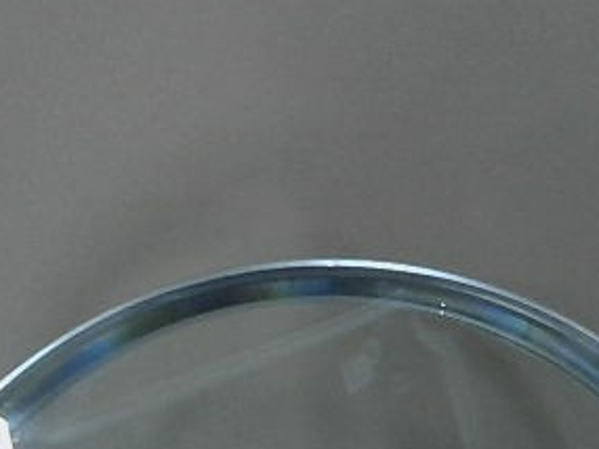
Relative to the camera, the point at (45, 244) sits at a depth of 20.7 cm.
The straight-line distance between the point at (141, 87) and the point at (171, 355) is 5.7 cm.
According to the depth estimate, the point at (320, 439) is 19.9 cm from the camera.
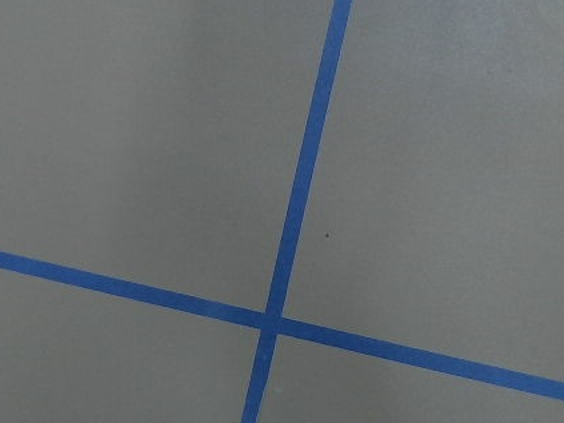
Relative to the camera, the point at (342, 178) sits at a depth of 35.5 cm.
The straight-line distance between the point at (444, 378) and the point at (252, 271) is 12.6 cm.
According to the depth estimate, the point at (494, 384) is 34.7 cm from the camera.
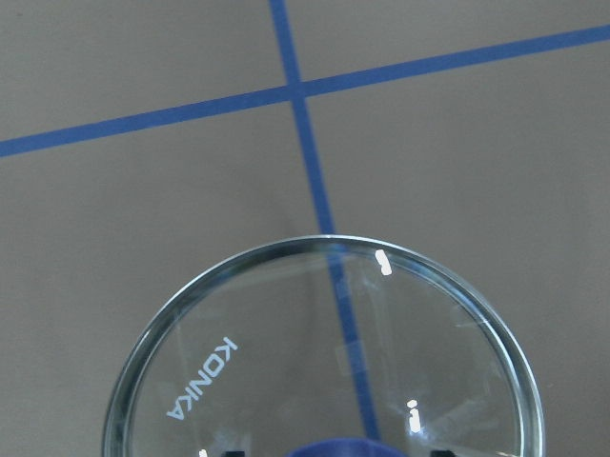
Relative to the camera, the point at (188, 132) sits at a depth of 29.2 cm.
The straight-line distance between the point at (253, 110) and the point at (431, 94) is 11.9 cm.
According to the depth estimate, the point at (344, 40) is 29.2 cm from the camera.
